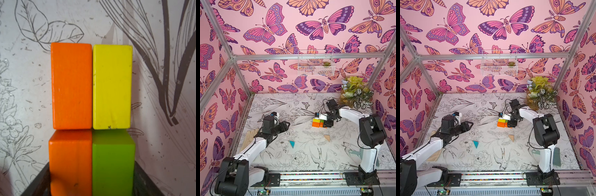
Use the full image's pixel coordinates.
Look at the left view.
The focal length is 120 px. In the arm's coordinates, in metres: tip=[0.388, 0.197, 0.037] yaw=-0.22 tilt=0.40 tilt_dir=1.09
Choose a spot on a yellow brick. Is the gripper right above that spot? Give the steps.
Yellow brick: pixel (112, 86)
Where the gripper would land: (92, 168)
Error right in the picture ~ 0.015 m
Error up in the picture ~ 0.063 m
Picture right, in the arm's axes = (cos(yaw), sin(yaw)) = (cos(-0.22), sin(-0.22)) = (0.976, -0.218)
Picture up, in the arm's axes = (-sin(yaw), cos(yaw)) = (0.218, 0.976)
Move = error right * picture right + error up * picture up = 0.015 * (0.976, -0.218) + 0.063 * (0.218, 0.976) = (0.028, 0.058) m
Goal = tip + move = (0.388, 0.197) + (0.028, 0.058) = (0.416, 0.255) m
Length of the move = sqrt(0.028**2 + 0.058**2) = 0.064 m
Lined up (within 0.02 m)? 0.064 >= 0.02, so no
